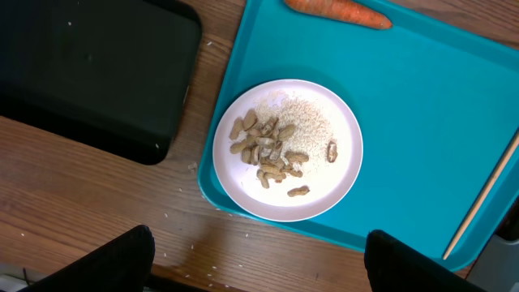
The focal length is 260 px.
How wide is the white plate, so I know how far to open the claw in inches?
7.4 in
